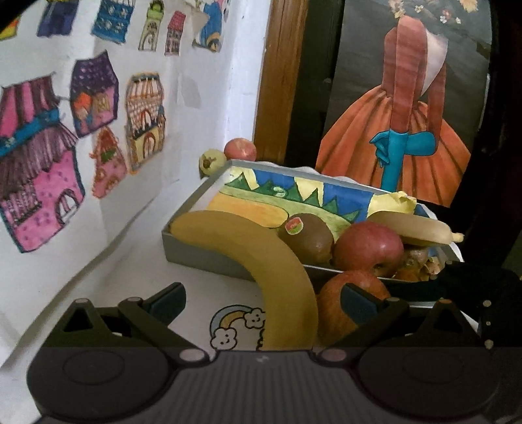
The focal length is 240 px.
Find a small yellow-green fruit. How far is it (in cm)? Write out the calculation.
Pixel: (211, 160)
Edge pixels: (200, 169), (223, 152)
Size in pixels = √((223 − 200)² + (169 − 152)²) = 29 px
Real size ≈ 5.1 cm
Distance from the camera = focal length × real size ÷ size in pixels = 240 × 5.1 ÷ 29 = 42.2 cm
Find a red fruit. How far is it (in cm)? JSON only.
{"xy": [239, 148], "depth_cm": 46.1}
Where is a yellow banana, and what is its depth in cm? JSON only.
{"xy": [261, 260], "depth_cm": 17.5}
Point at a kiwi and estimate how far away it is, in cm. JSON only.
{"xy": [306, 237], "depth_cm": 23.2}
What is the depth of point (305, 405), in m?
0.039
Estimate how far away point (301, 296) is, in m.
0.161
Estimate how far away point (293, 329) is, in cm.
14.6
